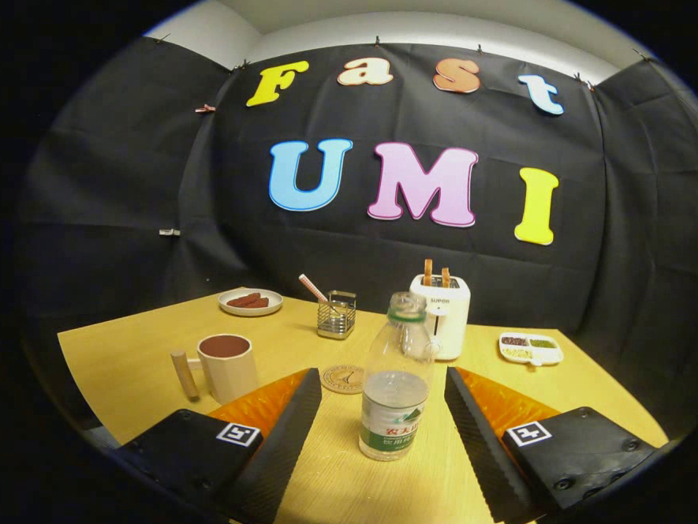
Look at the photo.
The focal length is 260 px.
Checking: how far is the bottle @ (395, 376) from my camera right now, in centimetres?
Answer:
18.7
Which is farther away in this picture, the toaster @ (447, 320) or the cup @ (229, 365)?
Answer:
toaster
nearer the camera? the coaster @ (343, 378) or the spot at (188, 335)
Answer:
coaster @ (343, 378)
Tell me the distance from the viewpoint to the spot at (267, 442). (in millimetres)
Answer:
67
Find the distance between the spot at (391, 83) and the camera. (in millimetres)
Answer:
771
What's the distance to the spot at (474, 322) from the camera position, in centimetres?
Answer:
74.9
